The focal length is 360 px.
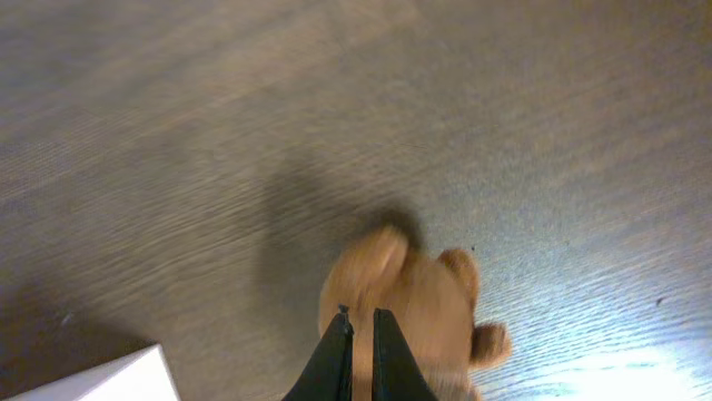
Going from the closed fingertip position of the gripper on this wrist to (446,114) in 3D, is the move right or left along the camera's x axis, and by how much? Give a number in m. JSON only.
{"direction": "right", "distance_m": 0.064}

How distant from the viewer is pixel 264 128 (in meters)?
0.25

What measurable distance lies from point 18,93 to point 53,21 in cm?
6.0

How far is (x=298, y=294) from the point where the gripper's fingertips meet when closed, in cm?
16.4

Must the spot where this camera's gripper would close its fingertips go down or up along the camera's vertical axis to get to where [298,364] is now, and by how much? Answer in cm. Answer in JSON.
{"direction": "down", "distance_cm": 8.1}

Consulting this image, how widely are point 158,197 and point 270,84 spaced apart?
11.5 centimetres

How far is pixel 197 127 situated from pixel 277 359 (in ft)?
0.57

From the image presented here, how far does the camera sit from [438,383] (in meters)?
0.15

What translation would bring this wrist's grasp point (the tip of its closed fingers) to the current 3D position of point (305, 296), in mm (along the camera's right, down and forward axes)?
(-33, 33, 156)

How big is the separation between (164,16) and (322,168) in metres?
0.16

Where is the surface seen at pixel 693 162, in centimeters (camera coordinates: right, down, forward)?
(22.4, -2.4, 23.5)

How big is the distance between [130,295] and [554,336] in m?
0.30

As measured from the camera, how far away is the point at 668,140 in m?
0.24

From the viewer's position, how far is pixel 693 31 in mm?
236

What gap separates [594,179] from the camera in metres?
0.24

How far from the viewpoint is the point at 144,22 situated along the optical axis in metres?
0.26

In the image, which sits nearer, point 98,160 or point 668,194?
point 668,194

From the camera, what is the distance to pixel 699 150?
235mm

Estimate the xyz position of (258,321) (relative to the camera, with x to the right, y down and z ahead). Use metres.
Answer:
(-0.066, 0.086, 0.254)

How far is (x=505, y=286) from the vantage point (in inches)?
9.56

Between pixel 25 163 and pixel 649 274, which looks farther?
pixel 25 163

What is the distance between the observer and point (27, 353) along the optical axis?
266 millimetres

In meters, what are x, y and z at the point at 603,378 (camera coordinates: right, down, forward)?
(0.167, 0.119, 0.238)

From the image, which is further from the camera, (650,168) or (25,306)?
(25,306)

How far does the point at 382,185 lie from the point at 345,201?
27 millimetres
